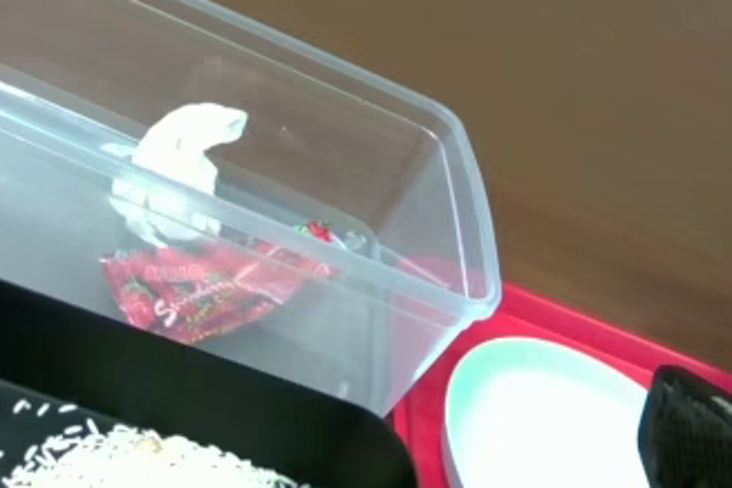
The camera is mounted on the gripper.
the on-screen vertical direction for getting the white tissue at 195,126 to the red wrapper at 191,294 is down
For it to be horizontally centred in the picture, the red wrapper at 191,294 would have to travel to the right.
